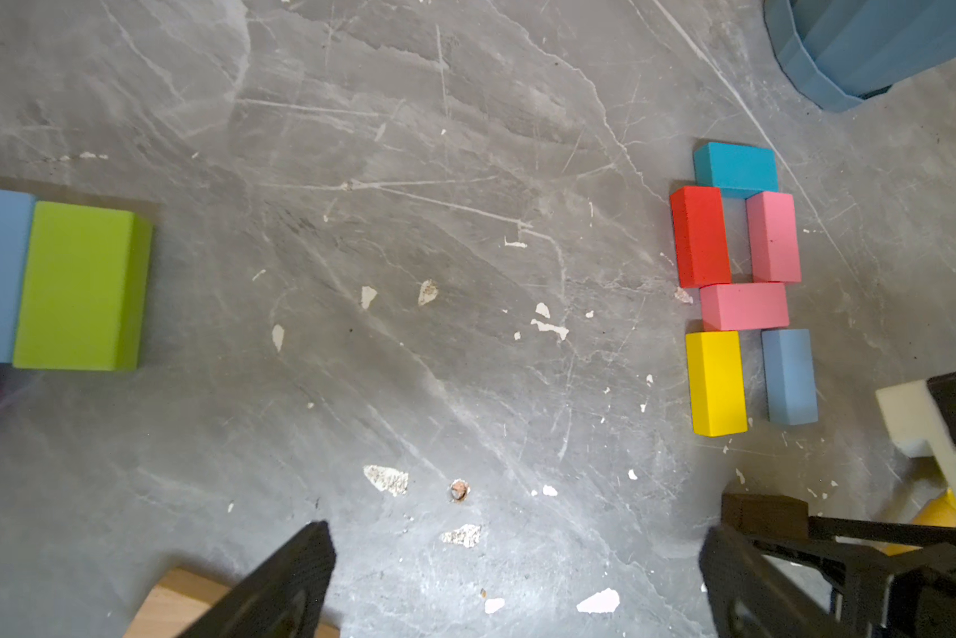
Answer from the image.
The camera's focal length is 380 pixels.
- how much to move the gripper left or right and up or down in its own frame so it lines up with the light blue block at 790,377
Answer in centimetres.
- Right by 19.2 centimetres and down by 5.7 centimetres.
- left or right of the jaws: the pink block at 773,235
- Right.
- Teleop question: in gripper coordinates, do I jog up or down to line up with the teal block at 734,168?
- Up.
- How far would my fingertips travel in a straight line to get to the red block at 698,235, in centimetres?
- 22.1 centimetres.
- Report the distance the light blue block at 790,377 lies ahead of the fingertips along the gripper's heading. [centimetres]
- 15.5 centimetres.
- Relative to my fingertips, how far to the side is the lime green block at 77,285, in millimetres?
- Left by 166 millimetres.
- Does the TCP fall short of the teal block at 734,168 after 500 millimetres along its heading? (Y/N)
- N.
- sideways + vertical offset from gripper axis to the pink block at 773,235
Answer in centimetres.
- Right by 18.4 centimetres and up by 2.2 centimetres.
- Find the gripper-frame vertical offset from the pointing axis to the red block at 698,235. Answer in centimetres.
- Up by 2.7 centimetres.
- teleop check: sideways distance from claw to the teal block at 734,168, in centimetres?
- Right by 15.4 centimetres.
